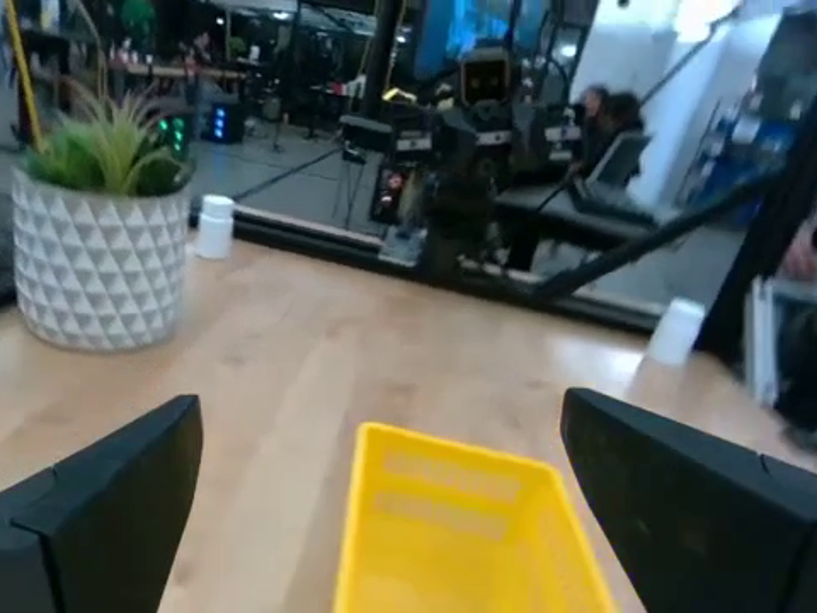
<question>How should the TCP move vertically in its camera image, up or down, to point straight at the basket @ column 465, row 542? Tell me briefly.</question>
<answer>Nudge it down.</answer>
<question>How far are the gripper fingertips from the plant pot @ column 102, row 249? Tell me briefly.</question>
<answer>Around 33.8 centimetres, I'd say.</answer>
<question>is the basket left of the jaws
Return a boolean.</question>
<answer>false</answer>
<question>Ignoring left-right and up-down, how far ahead of the fingers along the gripper's axis is the basket? Tell me briefly.</question>
<answer>Close to 15.4 centimetres.</answer>
